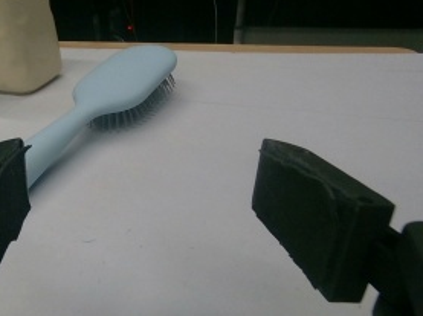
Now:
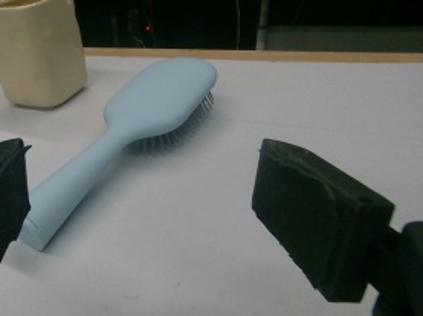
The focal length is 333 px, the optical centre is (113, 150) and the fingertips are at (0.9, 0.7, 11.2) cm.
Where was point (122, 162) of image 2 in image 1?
[88, 137]
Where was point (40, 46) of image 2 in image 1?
[16, 34]
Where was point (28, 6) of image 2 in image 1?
out of view
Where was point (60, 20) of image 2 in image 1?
[34, 10]
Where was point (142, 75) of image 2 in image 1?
[110, 60]
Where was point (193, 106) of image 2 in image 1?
[153, 86]
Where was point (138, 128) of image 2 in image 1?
[102, 105]
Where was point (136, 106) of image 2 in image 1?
[101, 85]
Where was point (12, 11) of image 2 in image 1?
out of view
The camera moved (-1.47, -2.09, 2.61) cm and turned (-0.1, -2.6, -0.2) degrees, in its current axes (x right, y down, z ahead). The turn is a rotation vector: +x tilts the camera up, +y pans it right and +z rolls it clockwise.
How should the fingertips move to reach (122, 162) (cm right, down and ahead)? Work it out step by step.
Match in image 1: (88, 137)
Lens distortion: small
With the camera's turn undone = (88, 137) rotated by (0.1, 2.6, 0.2) degrees = (103, 136)
Disparity in y = 136 - 162 = -26 px
Pixels from centre = 136 - 150 = -14 px
Depth = (focal length * move down - pixels from centre * move ahead) / disparity = (333 * (-2.09) - (-14) * 2.61) / (-26) = (-695.97 - (-36.54)) / (-26) = -659.43 / (-26) = 25.4 cm
Right of the camera = (x - centre x) * depth / focal length = (122 - 113) * 25.4 / 333 = 0.7 cm
Down from the camera = (y - centre y) * depth / focal length = (162 - 150) * 25.4 / 333 = 0.9 cm
From the fingertips = (right, down, depth) - fingertips = (0.7, 0.9, 25.4) - (0.9, 0.7, 11.2) = (-0.2, 0.2, 14.2) cm
Between the fingers? no
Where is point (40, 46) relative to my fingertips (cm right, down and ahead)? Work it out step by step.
Match in image 1: (16, 34)
Lens distortion: small
With the camera's turn undone = (16, 34) rotated by (0.1, 2.6, 0.2) degrees = (33, 34)
Disparity in y = 34 - 46 = -12 px
Pixels from centre = 34 - 150 = -116 px
Depth = (focal length * move down - pixels from centre * move ahead) / disparity = (333 * (-2.09) - (-116) * 2.61) / (-12) = (-695.97 - (-302.76)) / (-12) = -393.21 / (-12) = 32.8 cm
Right of the camera = (x - centre x) * depth / focal length = (40 - 113) * 32.8 / 333 = -7.2 cm
Down from the camera = (y - centre y) * depth / focal length = (46 - 150) * 32.8 / 333 = -10.2 cm
From the fingertips = (right, down, depth) - fingertips = (-7.2, -10.2, 32.8) - (0.9, 0.7, 11.2) = (-8.1, -10.9, 21.6) cm
Between the fingers? no
